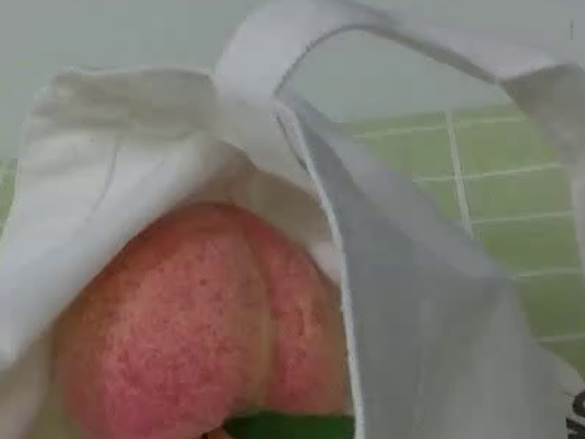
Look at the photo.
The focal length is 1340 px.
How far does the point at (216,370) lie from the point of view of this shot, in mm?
310 millimeters

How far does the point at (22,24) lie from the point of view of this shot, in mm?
536 millimeters

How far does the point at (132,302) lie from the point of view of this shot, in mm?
308 millimeters

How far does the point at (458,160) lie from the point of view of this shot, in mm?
523 millimeters

